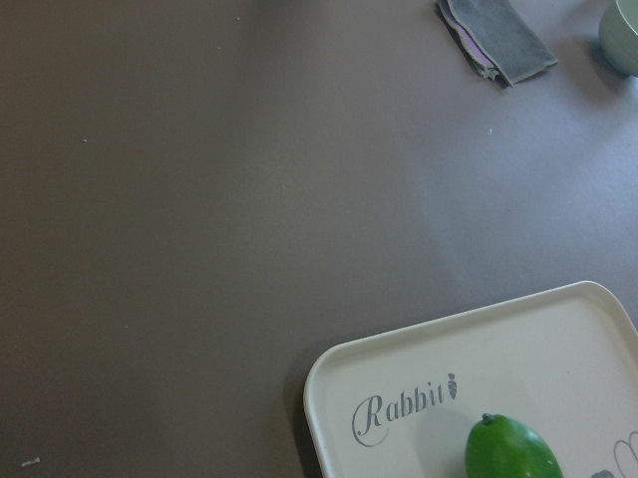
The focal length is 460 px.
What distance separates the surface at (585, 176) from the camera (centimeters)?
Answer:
49.3
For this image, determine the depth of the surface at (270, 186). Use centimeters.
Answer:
34.4
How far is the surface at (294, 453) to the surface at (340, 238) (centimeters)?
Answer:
15.0
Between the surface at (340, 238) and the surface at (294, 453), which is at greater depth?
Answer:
surface at (340, 238)
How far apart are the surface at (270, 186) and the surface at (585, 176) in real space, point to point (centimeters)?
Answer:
35.3
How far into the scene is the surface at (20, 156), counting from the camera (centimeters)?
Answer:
28.7
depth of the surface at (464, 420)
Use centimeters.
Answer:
31.4
